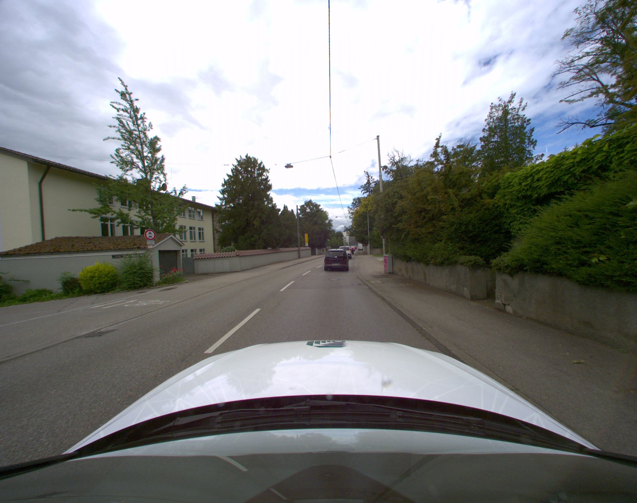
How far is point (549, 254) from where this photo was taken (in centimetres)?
381

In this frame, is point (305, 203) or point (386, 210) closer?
point (386, 210)

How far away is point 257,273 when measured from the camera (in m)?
19.3

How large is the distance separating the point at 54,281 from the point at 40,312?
6.35 meters

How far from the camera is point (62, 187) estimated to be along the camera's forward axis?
1759cm

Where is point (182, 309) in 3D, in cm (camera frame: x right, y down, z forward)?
(-441, 183, 747)

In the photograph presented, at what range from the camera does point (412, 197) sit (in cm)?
855

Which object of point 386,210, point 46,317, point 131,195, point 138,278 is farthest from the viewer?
point 131,195

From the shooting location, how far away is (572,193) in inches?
151

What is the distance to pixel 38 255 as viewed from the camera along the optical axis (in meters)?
12.3

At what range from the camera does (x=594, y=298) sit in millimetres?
3279

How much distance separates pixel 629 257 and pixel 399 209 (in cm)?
768

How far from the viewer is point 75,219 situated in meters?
18.4

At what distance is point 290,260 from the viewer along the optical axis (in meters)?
36.9

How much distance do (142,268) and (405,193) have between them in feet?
44.3

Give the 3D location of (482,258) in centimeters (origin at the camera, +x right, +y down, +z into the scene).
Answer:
(470, 25, 701)

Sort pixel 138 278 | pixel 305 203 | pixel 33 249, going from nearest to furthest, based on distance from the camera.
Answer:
pixel 138 278 → pixel 33 249 → pixel 305 203

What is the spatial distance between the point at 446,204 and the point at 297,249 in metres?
35.6

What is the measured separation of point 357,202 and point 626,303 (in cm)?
5304

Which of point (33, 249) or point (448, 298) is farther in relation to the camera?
point (33, 249)

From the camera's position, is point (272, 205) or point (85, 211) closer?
point (85, 211)

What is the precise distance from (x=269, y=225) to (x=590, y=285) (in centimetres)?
2910

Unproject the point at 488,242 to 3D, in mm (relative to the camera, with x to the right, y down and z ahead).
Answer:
(4663, -205, 6726)
